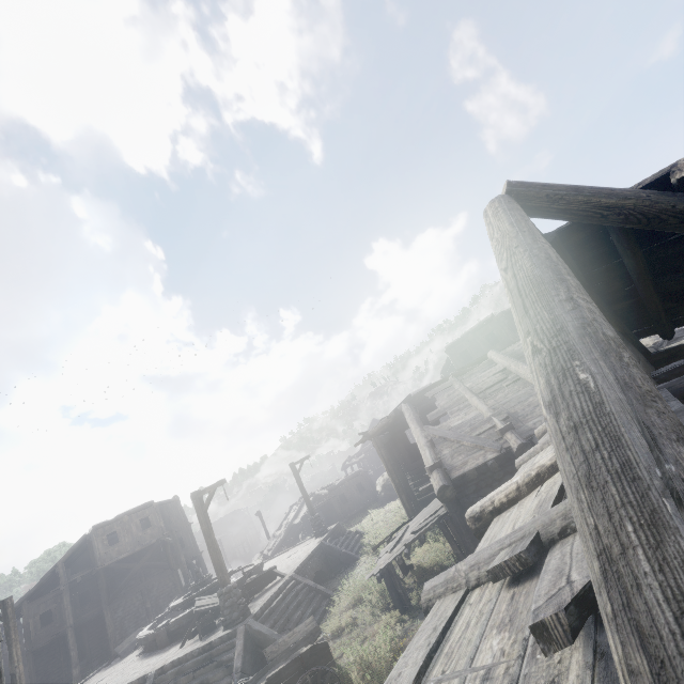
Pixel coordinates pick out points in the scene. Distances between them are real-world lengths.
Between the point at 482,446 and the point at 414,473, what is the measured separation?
33.7 feet

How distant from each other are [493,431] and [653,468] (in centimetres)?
1098

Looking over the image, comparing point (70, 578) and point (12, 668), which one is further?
point (70, 578)

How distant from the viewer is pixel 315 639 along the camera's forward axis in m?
9.55

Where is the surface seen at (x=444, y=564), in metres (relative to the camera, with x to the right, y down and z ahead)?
(3.53, 7.71, 11.83)

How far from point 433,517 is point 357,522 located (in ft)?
68.9

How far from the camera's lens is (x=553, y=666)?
1.64 m

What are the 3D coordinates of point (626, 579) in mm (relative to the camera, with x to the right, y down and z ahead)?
(767, 640, 920)

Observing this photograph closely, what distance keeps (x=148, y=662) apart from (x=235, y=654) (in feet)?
20.2

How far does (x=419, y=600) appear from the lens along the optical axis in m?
10.4

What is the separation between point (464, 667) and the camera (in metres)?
2.12

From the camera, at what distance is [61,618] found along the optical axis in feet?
88.0

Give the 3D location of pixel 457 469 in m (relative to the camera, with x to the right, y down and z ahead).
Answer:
(3.53, 3.88, 10.40)

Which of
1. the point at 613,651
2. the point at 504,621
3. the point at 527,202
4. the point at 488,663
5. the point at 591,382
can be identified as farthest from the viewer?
the point at 527,202

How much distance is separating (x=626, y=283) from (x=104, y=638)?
42.6 metres

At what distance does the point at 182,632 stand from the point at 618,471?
780 inches

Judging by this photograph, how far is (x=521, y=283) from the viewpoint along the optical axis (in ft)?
8.21

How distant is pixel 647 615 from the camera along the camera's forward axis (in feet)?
2.76

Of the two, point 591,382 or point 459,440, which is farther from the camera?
point 459,440

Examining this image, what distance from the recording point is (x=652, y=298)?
5.82 metres

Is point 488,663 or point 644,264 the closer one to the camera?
point 488,663

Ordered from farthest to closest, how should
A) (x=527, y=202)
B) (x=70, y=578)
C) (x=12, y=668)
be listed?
1. (x=70, y=578)
2. (x=12, y=668)
3. (x=527, y=202)

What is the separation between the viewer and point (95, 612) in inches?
1094
